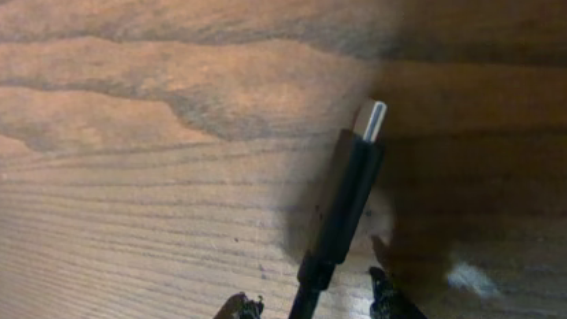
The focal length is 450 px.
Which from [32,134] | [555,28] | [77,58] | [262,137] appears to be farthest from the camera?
[32,134]

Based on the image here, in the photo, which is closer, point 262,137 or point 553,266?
point 553,266

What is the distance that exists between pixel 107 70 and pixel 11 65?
4.8 centimetres

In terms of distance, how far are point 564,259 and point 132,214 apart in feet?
0.378

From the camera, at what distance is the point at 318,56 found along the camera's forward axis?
0.084 meters

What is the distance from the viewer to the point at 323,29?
82 millimetres

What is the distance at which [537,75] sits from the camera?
65mm

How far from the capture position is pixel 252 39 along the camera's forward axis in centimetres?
9.1

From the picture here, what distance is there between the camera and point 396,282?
92 mm

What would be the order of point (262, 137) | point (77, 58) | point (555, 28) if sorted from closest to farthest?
1. point (555, 28)
2. point (262, 137)
3. point (77, 58)

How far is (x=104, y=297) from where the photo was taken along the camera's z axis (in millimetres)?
171

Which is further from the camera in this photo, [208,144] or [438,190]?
[208,144]

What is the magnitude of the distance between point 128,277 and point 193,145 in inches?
2.70

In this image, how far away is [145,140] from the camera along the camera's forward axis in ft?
0.400

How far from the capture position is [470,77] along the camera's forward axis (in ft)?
0.232

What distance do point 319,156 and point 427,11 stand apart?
1.39 inches

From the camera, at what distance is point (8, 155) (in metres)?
0.170

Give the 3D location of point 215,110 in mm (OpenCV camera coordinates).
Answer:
(-16, -11, 104)

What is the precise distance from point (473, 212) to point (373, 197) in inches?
0.76

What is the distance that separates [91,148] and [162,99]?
0.040 meters

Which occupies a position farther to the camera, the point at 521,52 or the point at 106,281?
the point at 106,281

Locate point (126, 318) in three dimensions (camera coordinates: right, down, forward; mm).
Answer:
(-58, 59, 167)

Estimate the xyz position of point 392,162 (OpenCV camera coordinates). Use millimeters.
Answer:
(21, 1, 84)
